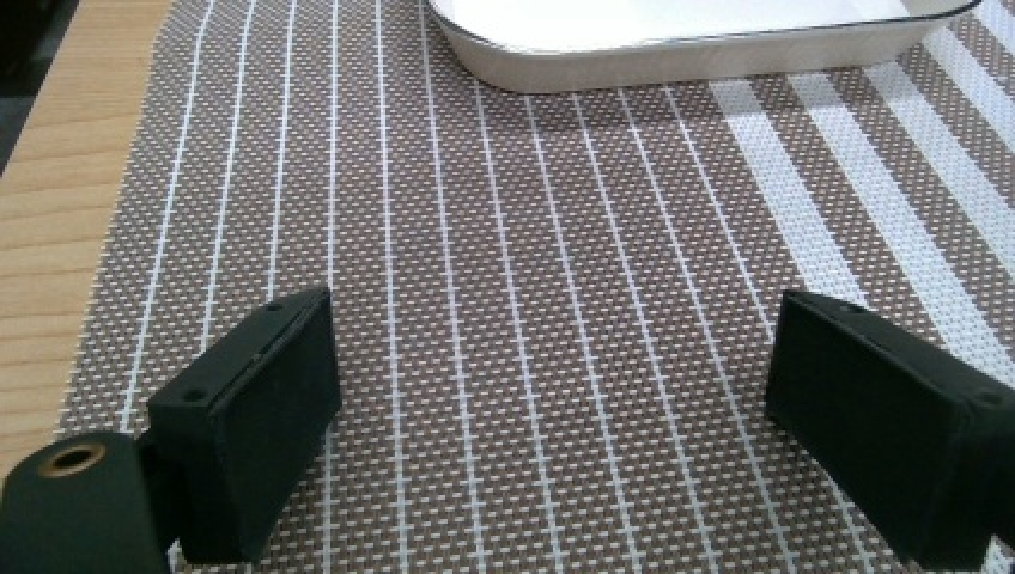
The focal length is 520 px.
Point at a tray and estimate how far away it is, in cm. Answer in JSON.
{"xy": [597, 49], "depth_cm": 12.1}
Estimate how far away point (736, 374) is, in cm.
10.2
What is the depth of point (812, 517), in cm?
9.0
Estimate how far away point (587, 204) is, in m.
0.122
